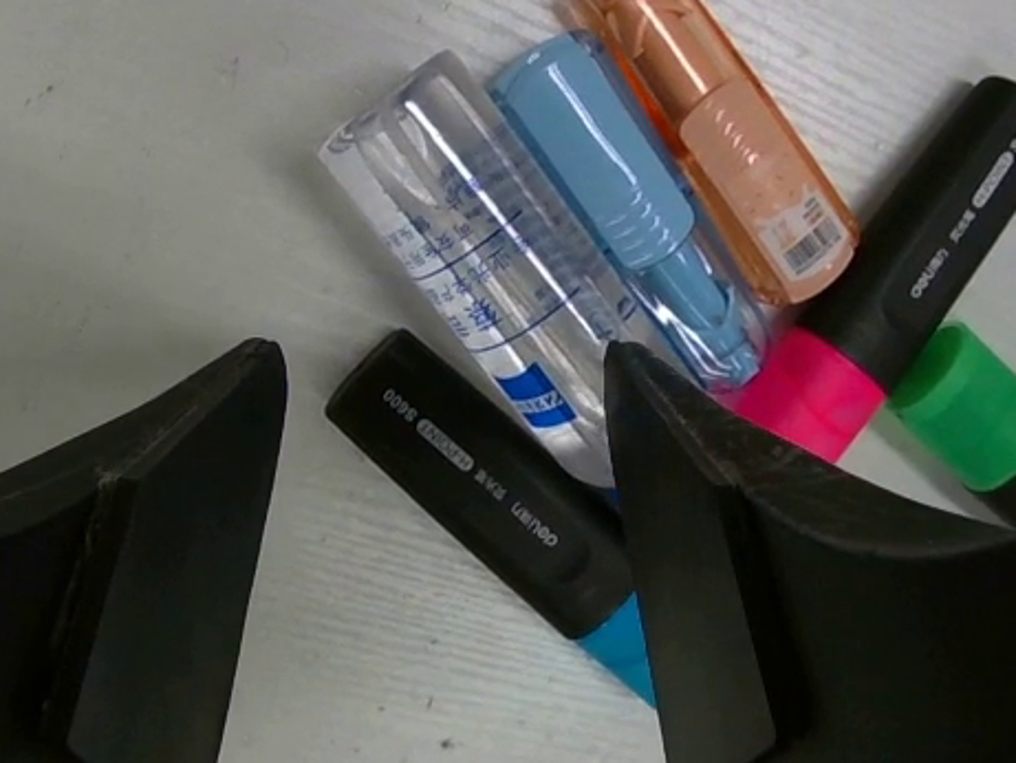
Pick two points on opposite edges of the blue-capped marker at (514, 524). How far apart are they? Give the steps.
Actual size ≈ 2.5 cm
Edge pixels: (483, 560), (561, 471)
Apparent size = √((561 - 483)² + (560 - 471)²) = 118 px
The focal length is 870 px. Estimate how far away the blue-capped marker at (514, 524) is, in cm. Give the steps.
Distance from the camera = focal length × actual size / apparent size = 870 × 2.5 / 118 = 18.4 cm
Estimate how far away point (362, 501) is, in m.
0.18
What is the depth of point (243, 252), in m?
0.17
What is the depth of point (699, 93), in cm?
17.3
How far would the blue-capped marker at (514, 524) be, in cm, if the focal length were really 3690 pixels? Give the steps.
Distance from the camera = focal length × actual size / apparent size = 3690 × 2.5 / 118 = 78.2 cm
